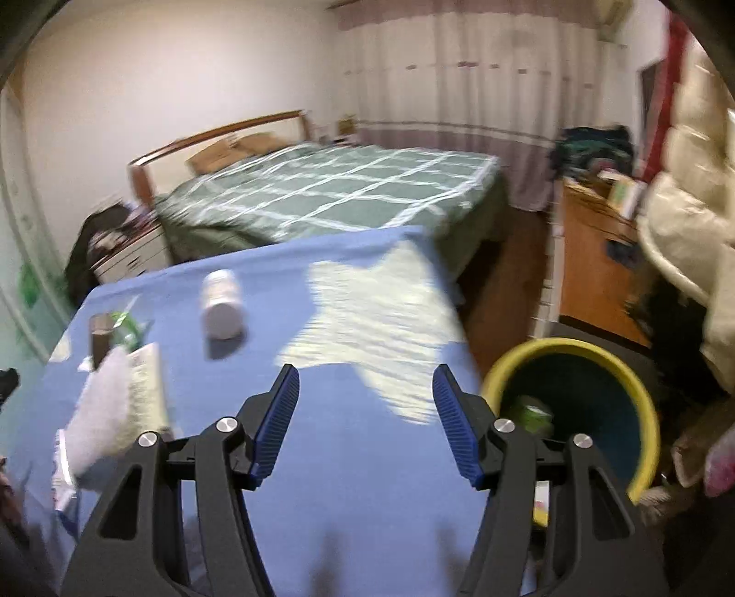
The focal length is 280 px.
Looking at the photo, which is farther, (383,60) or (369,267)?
(383,60)

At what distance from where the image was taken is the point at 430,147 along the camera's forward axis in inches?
103.60

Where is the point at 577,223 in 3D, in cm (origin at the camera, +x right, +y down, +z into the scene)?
(82.7, -30.2, 83.8)

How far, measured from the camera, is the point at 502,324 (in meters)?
1.33

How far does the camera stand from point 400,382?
8.62 inches

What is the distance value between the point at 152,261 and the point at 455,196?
197.5 cm

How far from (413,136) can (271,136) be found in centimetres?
149.2

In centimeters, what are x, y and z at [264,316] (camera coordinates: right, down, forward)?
(-11.0, 1.7, 29.5)

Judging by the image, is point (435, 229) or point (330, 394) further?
point (435, 229)

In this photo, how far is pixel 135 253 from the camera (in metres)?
1.46

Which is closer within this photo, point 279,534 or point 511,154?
point 279,534

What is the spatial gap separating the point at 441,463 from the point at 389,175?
56.24 inches

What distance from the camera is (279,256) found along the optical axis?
1.194 ft

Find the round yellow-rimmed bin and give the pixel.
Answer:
(633,381)

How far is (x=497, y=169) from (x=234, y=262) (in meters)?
1.83

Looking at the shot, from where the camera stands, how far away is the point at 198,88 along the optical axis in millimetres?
1605

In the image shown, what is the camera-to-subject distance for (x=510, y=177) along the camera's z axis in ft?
7.52

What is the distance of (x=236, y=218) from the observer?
108.2 cm
